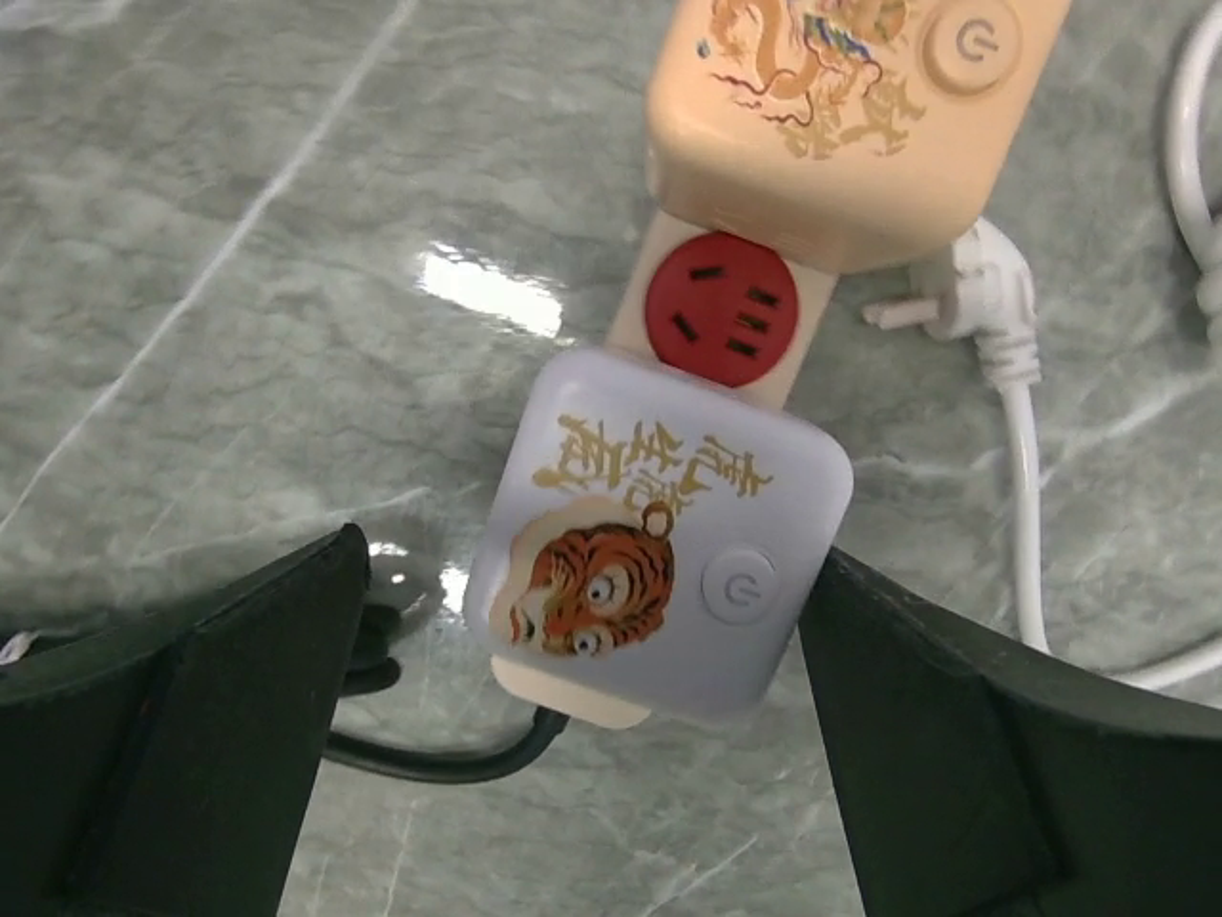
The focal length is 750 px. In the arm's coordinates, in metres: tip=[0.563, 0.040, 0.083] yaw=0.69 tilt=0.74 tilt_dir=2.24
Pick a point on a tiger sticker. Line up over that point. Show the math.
Tiger sticker: pixel (592, 597)
Where the gripper would land: (578, 552)
Error right in the image ≈ 0.003 m
Error up in the image ≈ -0.001 m
Image right, in the arm's axes = (cos(yaw), sin(yaw)) = (cos(0.69), sin(0.69)) = (0.771, 0.637)
Image up, in the arm's axes = (-sin(yaw), cos(yaw)) = (-0.637, 0.771)
Move = error right * image right + error up * image up = 0.003 * (0.771, 0.637) + (-0.001) * (-0.637, 0.771) = (0.003, 0.001) m
New position = tip + move = (0.563, 0.040) + (0.003, 0.001) = (0.566, 0.041) m
Distance to move = sqrt(0.003^2 + 0.001^2) = 0.003 m
Lined up to begin with (within 0.02 m)? 0.003 < 0.02, so yes
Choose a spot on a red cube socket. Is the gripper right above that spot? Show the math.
Red cube socket: pixel (722, 291)
Where the gripper would land: (578, 552)
Error right in the image ≈ 0.032 m
Error up in the image ≈ 0.055 m
Image right, in the arm's axes = (cos(yaw), sin(yaw)) = (cos(0.69), sin(0.69)) = (0.771, 0.637)
Image up, in the arm's axes = (-sin(yaw), cos(yaw)) = (-0.637, 0.771)
Move = error right * image right + error up * image up = 0.032 * (0.771, 0.637) + 0.055 * (-0.637, 0.771) = (-0.010, 0.063) m
New position = tip + move = (0.563, 0.040) + (-0.010, 0.063) = (0.553, 0.103) m
Distance to move = sqrt((-0.010)^2 + 0.063^2) = 0.064 m
Lined up (within 0.02 m)? 0.064 >= 0.02, so no
